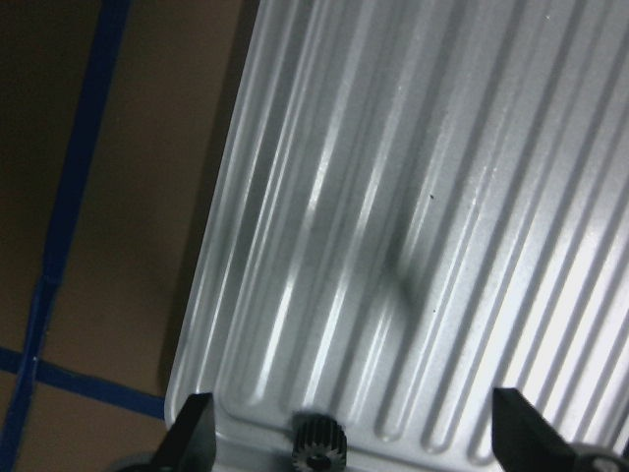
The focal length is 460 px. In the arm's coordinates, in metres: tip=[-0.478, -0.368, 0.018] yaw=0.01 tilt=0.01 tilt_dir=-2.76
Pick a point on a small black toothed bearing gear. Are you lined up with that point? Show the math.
Small black toothed bearing gear: pixel (319, 449)
Where the gripper would land: (346, 371)
Offset right in the image: about -0.011 m
Offset up in the image: about -0.027 m
Image right, in the arm's axes = (cos(yaw), sin(yaw)) = (cos(0.01), sin(0.01)) = (1.000, 0.010)
Image up, in the arm's axes = (-sin(yaw), cos(yaw)) = (-0.010, 1.000)
Move = offset right * image right + offset up * image up = -0.011 * (1.000, 0.010) + (-0.027) * (-0.010, 1.000) = (-0.011, -0.027) m
New position = tip + move = (-0.478, -0.368) + (-0.011, -0.027) = (-0.489, -0.395) m
Length of the move = sqrt((-0.011)^2 + (-0.027)^2) = 0.029 m
Lined up (within 0.02 m)? 0.029 >= 0.02, so no
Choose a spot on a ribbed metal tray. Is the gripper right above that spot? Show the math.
Ribbed metal tray: pixel (416, 248)
Where the gripper would land: (346, 371)
Offset right in the image: about 0.027 m
Offset up in the image: about 0.050 m
Image right, in the arm's axes = (cos(yaw), sin(yaw)) = (cos(0.01), sin(0.01)) = (1.000, 0.010)
Image up, in the arm's axes = (-sin(yaw), cos(yaw)) = (-0.010, 1.000)
Move = offset right * image right + offset up * image up = 0.027 * (1.000, 0.010) + 0.050 * (-0.010, 1.000) = (0.026, 0.050) m
New position = tip + move = (-0.478, -0.368) + (0.026, 0.050) = (-0.452, -0.318) m
Length of the move = sqrt(0.026^2 + 0.050^2) = 0.056 m
Lined up (within 0.02 m)? 0.056 >= 0.02, so no
